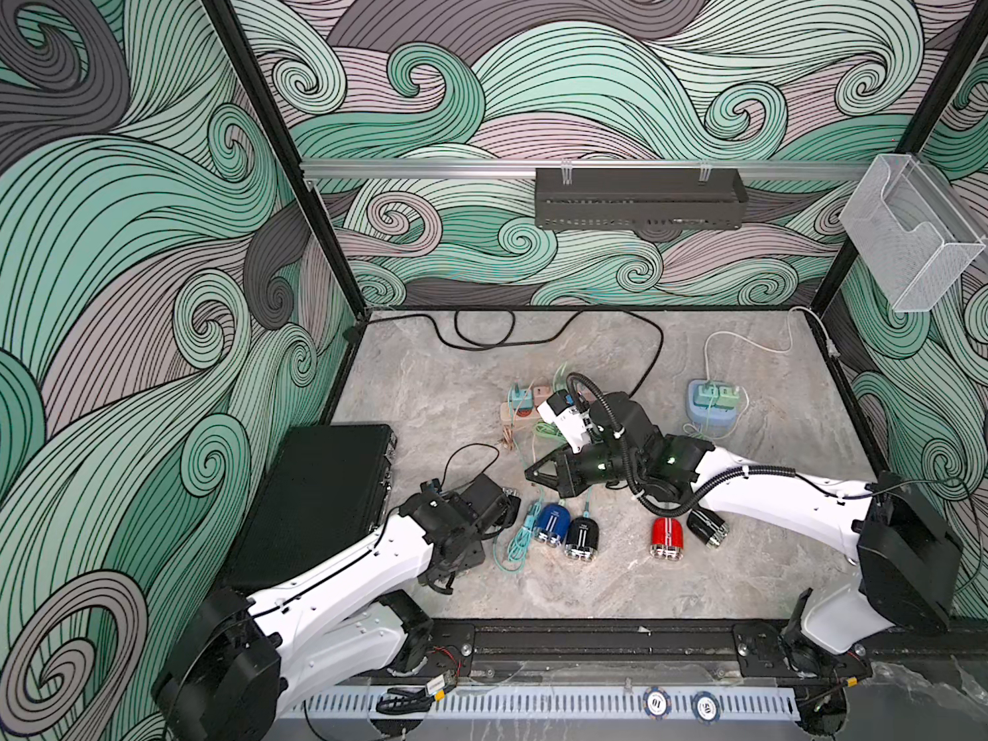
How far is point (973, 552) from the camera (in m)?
0.810
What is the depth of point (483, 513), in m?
0.672
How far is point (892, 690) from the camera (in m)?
0.720
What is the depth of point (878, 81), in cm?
86.0
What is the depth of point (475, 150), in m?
0.954
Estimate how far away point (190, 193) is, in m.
0.723
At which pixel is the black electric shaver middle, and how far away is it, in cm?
(583, 539), 83.5 cm
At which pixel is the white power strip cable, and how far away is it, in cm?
(834, 350), 118.9 cm
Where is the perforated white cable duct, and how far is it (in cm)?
(616, 702), 71.3 cm
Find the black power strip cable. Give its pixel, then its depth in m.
(488, 329), 1.203 m
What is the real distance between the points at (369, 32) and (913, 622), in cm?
108.0
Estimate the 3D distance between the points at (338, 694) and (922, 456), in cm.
108.2
